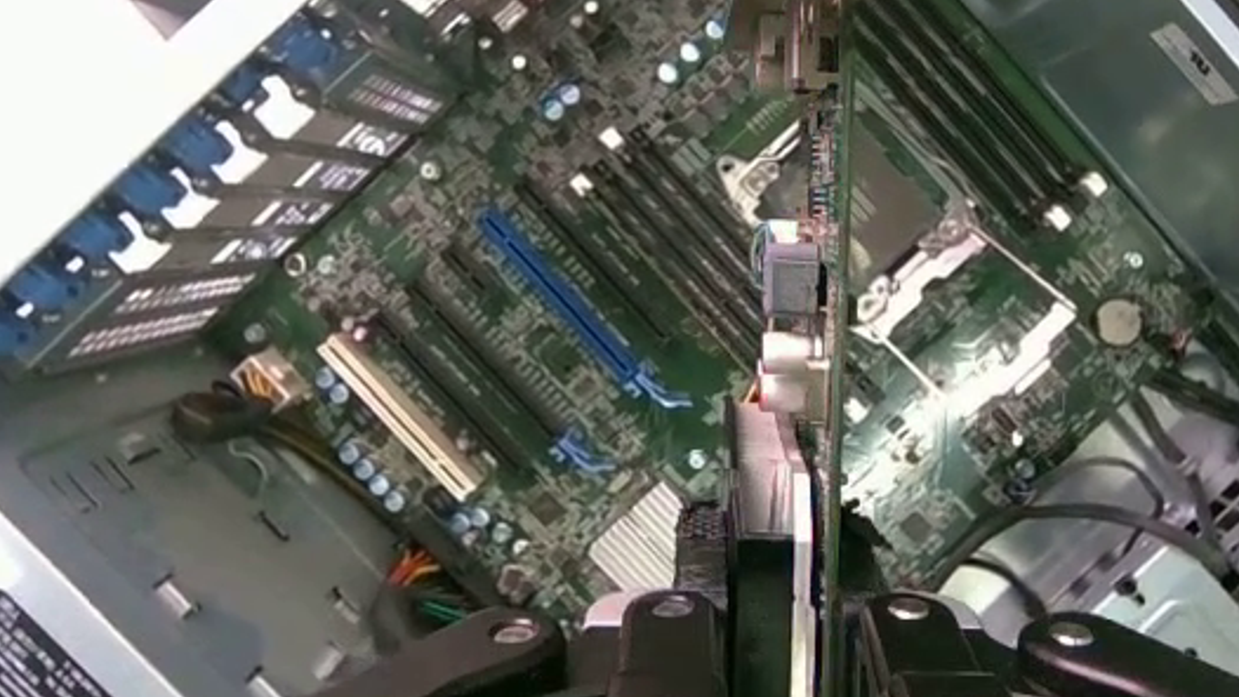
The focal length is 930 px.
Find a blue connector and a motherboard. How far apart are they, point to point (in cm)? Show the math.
Blue connector: at (498, 229), depth ≈ 37.9 cm
Motherboard: at (519, 330), depth ≈ 38.8 cm
Offset across the image ≈ 4.3 cm
Depth offset = 38.8 - 37.9 = 0.9 cm
Distance = √(offset across the image² + depth offset²) = √(4.3² + 0.9²) = 4.4 cm
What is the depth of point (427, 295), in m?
0.382
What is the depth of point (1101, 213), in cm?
39.3
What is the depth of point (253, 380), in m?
0.359
